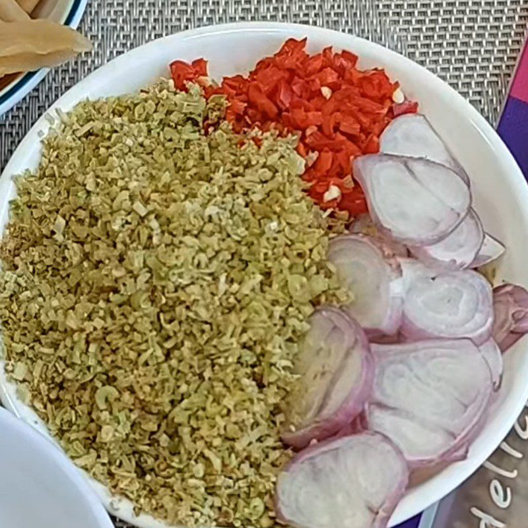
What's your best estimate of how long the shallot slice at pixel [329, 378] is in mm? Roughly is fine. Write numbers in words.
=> Thirty-seven millimetres.
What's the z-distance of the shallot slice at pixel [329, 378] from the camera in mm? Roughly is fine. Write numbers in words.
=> Four hundred thirty-five millimetres.
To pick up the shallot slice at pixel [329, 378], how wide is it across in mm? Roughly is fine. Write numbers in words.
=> Twenty-one millimetres.
